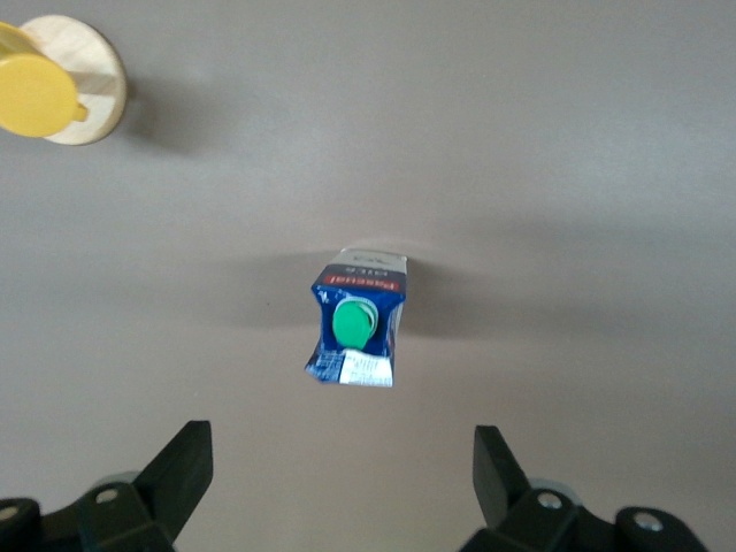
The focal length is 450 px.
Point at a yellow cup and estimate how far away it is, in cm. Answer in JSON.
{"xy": [39, 104], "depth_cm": 36.3}
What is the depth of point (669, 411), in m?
0.532
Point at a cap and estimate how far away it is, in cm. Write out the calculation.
Location: (357, 315)
Edge pixels: (355, 298), (355, 347)
Span in the image = 347 - 298 = 49 px
Physical span ≈ 3.5 cm
Distance = focal length · physical span / span in the image = 450 · 3.5 / 49 = 32.1 cm
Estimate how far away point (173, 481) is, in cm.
12.2
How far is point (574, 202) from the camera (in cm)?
48.7
